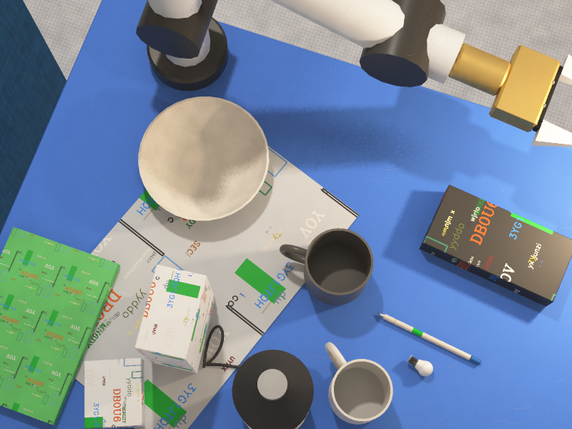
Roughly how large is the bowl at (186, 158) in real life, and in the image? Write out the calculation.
Actual span ≈ 17.5 cm
Opposite edges: (139, 158), (268, 158)
Span in pixels = 268 − 139 = 129 px
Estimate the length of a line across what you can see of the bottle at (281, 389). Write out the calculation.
Actual span ≈ 8.6 cm
Opposite edges: (232, 389), (313, 389)
Span in pixels = 313 − 232 = 81 px
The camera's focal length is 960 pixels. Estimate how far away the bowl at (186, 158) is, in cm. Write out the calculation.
Distance = focal length × actual span ÷ span in pixels = 960 × 17.5 ÷ 129 = 130.2 cm
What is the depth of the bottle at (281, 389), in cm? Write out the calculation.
Distance = focal length × actual span ÷ span in pixels = 960 × 8.6 ÷ 81 = 101.9 cm
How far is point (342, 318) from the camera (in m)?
1.287
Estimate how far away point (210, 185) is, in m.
1.327
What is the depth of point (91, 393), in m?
1.229
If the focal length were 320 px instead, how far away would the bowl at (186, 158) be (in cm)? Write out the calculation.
Distance = focal length × actual span ÷ span in pixels = 320 × 17.5 ÷ 129 = 43.4 cm
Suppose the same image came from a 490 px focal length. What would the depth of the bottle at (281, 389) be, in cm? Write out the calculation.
Distance = focal length × actual span ÷ span in pixels = 490 × 8.6 ÷ 81 = 52.0 cm
